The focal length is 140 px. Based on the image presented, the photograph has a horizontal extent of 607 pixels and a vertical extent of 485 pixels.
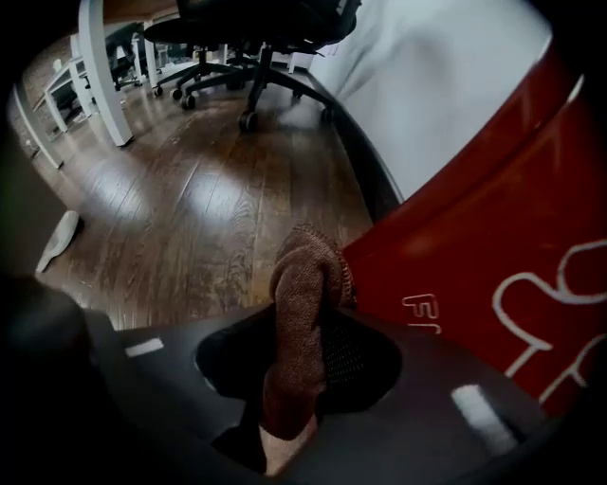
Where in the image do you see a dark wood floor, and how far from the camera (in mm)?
(190, 199), 217 mm

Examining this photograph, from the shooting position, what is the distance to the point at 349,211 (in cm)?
29.8

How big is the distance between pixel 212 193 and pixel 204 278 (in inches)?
6.09

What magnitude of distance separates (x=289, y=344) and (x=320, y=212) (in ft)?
0.759

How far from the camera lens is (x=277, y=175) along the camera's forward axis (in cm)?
28.9

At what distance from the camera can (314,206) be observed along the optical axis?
27.9 centimetres

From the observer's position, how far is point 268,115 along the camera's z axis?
0.409m

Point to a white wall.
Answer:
(445,85)

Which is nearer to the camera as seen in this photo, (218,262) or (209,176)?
(218,262)

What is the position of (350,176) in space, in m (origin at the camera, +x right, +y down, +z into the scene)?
(0.125, -0.168, 0.354)

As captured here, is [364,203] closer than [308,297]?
No

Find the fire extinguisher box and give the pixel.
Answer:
[494, 246]

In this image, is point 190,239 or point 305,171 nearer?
point 190,239

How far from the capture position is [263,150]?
1.033 feet

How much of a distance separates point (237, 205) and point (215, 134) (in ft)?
0.868

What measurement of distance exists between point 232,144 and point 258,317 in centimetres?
39.3

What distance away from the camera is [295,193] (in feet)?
0.919

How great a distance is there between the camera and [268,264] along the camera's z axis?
0.211 m

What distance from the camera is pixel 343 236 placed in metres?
0.267

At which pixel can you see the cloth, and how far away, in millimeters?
(301, 284), 94 millimeters

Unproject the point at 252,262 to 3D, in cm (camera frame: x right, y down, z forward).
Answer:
(-7.6, 3.5, 20.6)
